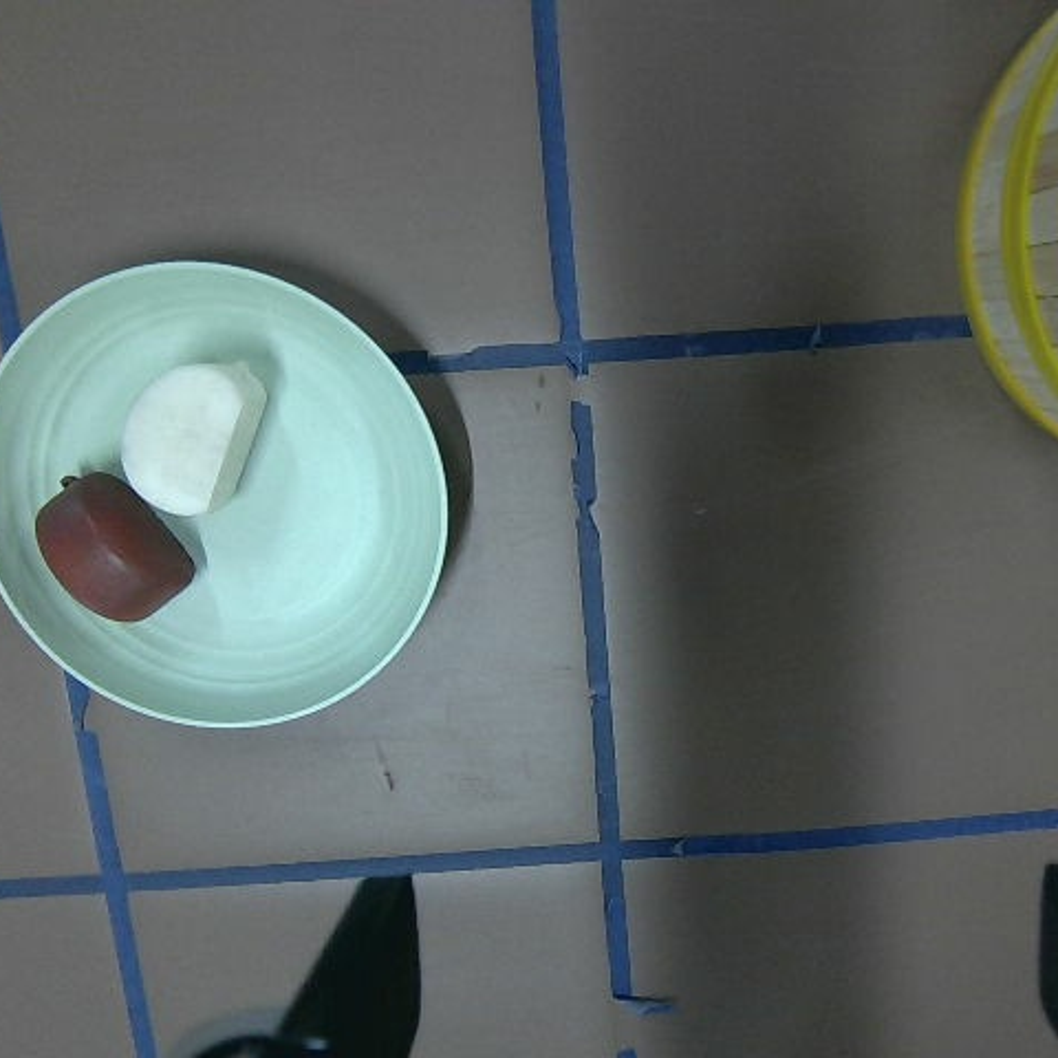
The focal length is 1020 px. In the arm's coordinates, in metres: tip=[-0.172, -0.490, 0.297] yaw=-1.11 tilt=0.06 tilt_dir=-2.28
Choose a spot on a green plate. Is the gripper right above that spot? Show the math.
Green plate: at (311, 589)
Spot straight below the gripper: (658, 543)
Error right in the image ~ -0.157 m
Error up in the image ~ -0.017 m
Image right, in the arm's axes = (cos(yaw), sin(yaw)) = (cos(-1.11), sin(-1.11)) = (0.445, -0.896)
Image up, in the arm's axes = (-sin(yaw), cos(yaw)) = (0.896, 0.445)
Move = error right * image right + error up * image up = -0.157 * (0.445, -0.896) + (-0.017) * (0.896, 0.445) = (-0.085, 0.133) m
Target = tip + move = (-0.172, -0.490) + (-0.085, 0.133) = (-0.257, -0.357) m
Distance to move = sqrt((-0.085)**2 + 0.133**2) = 0.158 m
Lined up (within 0.02 m)? 0.158 >= 0.02, so no
